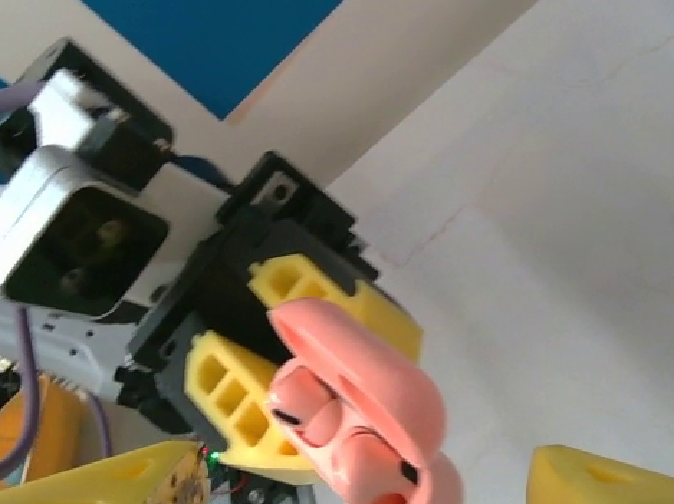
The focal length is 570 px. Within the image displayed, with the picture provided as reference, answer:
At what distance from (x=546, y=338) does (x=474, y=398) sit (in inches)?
2.66

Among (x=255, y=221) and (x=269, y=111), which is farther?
(x=269, y=111)

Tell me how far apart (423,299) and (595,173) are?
0.573 ft

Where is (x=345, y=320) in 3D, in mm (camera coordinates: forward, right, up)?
(137, 2, -17)

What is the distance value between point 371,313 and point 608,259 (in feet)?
0.96

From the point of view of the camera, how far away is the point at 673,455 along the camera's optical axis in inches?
11.89

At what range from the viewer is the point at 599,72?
499mm

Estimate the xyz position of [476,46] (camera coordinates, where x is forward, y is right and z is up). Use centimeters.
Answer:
(71.8, 17.8, 26.2)

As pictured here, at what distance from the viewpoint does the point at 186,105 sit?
0.68 m

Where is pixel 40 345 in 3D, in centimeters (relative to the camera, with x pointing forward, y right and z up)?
(42.3, -21.9, -6.9)

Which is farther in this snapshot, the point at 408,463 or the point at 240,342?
the point at 240,342

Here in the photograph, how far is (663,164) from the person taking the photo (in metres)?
0.41

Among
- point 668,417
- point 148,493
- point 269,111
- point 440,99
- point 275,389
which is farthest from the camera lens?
point 269,111

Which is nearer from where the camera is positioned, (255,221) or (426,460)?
(426,460)

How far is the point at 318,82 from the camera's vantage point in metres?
0.70

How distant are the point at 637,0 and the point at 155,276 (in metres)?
0.52

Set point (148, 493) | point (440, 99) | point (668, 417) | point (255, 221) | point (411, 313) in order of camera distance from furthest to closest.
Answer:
1. point (440, 99)
2. point (411, 313)
3. point (668, 417)
4. point (255, 221)
5. point (148, 493)

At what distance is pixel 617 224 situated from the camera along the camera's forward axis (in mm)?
404

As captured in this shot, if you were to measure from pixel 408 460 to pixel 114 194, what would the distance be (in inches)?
4.25

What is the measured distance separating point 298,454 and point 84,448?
0.71 meters

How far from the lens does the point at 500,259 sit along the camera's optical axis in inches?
18.11

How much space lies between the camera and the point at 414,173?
1.980 feet

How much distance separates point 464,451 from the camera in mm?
389
